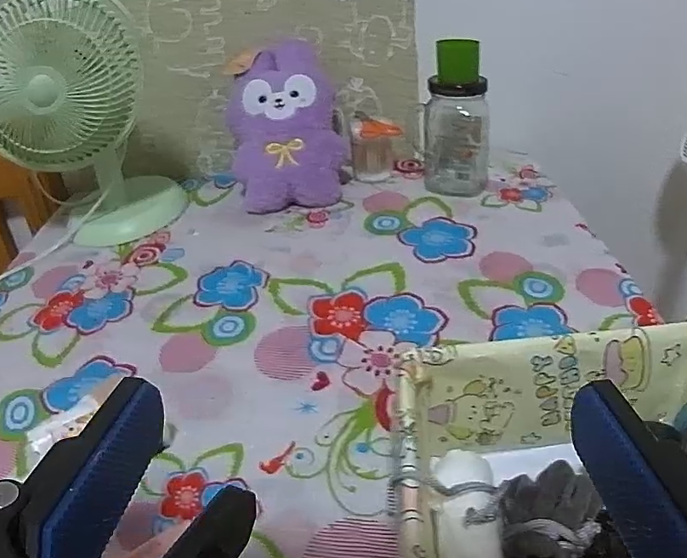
how far away is point [167, 158] from the camera in this shot
Reply in plain English.

75.0 cm, roughly.

how far away is point [110, 254] from the camera in this shot
Reply in plain English.

59.1 cm, roughly.

how far away is point [279, 14] from the camera in this shot
Reply in plain English.

64.1 cm, roughly.

how far away is point [280, 500] from the camera in this shot
Reply in plain English.

31.2 cm, roughly.

how far away is point [610, 366] from the camera in this shot
Reply in plain English.

27.0 cm, roughly.

how far away is point [373, 69] from the camera in this shot
Reply in plain English.

69.0 cm, roughly.

